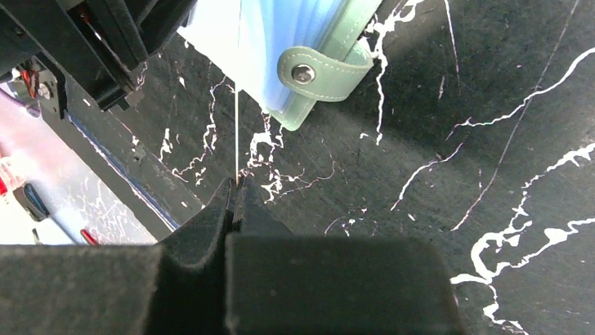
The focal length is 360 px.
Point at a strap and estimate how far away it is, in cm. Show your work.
Pixel: (338, 77)
Edges: (279, 76), (368, 70)
Size in pixels = √((368 - 279)² + (76 - 70)²) = 89 px
Real size ≈ 3.8 cm
Distance = focal length × real size / size in pixels = 360 × 3.8 / 89 = 15.4 cm
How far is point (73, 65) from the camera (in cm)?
10.5
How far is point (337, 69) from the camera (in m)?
0.144
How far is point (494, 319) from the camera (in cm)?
17.8
